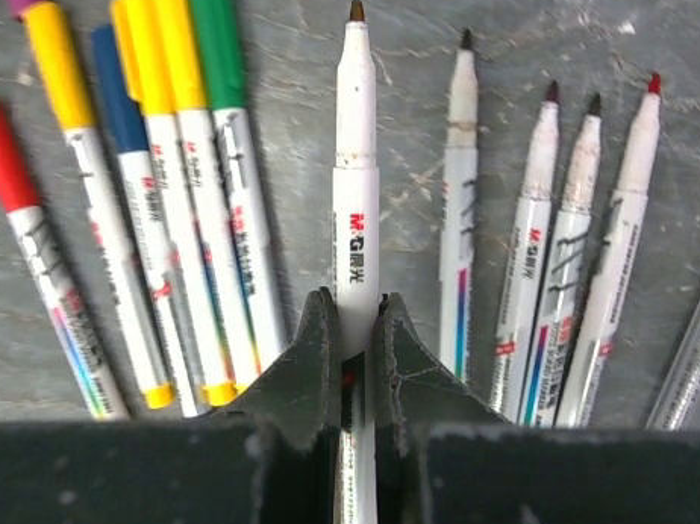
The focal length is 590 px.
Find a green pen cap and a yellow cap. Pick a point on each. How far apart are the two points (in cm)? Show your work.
Green pen cap: at (212, 0), depth ≈ 18.2 cm
Yellow cap: at (44, 20), depth ≈ 19.1 cm
Gap across the image ≈ 5.8 cm
Depth gap = 19.1 − 18.2 = 0.9 cm
Total distance = √(gap across the image² + depth gap²) = √(5.8² + 0.9²) = 5.9 cm
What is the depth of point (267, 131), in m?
0.20
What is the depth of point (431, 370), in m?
0.10
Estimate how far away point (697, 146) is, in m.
0.18
